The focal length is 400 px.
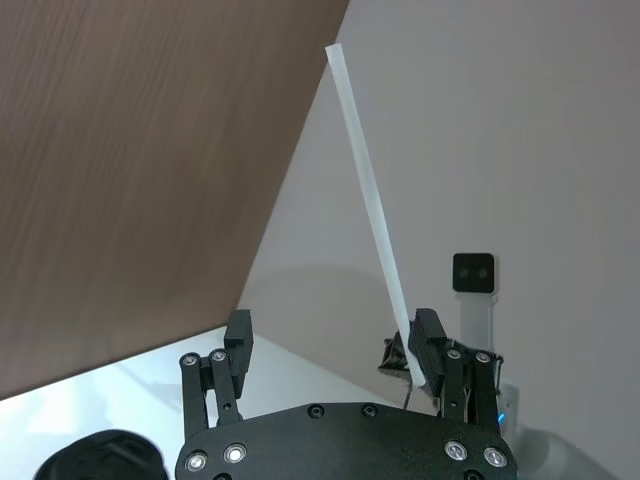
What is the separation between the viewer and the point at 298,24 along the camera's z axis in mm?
701

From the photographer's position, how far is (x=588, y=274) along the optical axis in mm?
670

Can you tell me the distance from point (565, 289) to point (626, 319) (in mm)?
99

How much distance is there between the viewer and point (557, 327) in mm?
691

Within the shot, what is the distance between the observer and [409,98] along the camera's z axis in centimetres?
79.4

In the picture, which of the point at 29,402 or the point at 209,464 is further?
the point at 29,402

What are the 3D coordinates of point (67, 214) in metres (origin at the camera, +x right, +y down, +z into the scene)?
(-0.278, -0.030, 0.431)

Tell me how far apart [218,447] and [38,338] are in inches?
17.75

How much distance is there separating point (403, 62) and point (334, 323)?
0.569 meters

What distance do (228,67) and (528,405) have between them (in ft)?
2.539

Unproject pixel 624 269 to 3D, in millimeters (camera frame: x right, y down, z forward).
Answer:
(510, 46, 650)

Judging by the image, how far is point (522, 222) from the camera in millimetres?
711

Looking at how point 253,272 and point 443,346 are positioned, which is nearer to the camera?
point 443,346

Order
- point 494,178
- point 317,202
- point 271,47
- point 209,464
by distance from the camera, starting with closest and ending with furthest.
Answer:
point 209,464, point 271,47, point 494,178, point 317,202

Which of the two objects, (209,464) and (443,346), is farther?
(443,346)

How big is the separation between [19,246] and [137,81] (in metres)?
0.217

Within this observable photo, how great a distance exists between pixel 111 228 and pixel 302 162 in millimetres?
470

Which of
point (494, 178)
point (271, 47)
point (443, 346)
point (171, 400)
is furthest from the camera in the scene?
point (494, 178)

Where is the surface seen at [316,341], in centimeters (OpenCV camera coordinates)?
(-0.6, 22.5, 88.9)

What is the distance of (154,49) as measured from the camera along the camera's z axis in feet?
1.477

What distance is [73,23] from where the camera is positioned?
0.359 m

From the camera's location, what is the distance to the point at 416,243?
79.9 centimetres

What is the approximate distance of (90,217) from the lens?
46.0cm
